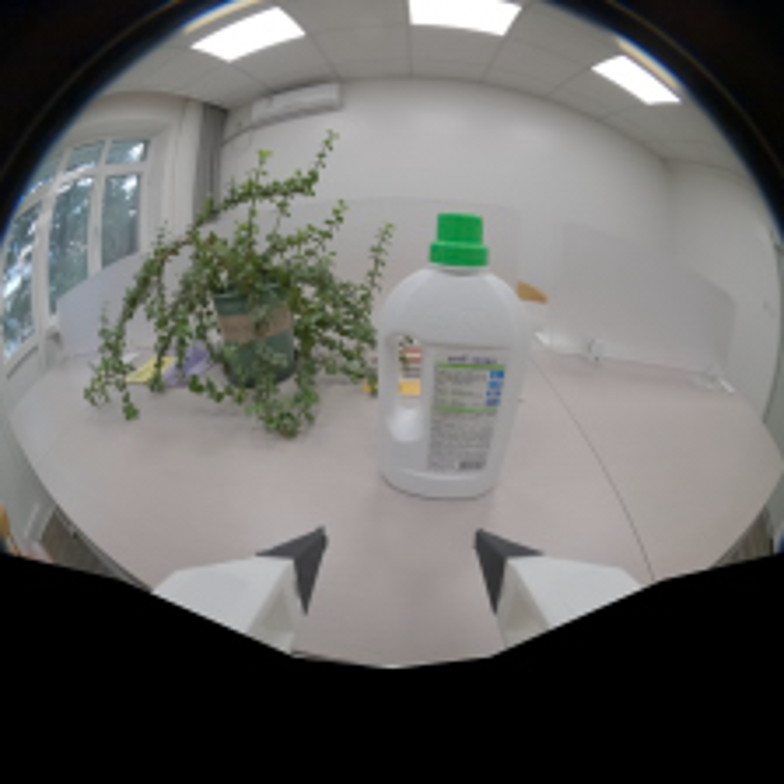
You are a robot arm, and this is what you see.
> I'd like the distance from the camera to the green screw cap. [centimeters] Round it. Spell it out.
Nineteen centimetres.
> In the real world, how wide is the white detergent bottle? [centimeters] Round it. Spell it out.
Twelve centimetres.
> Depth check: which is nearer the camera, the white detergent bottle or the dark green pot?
The white detergent bottle.
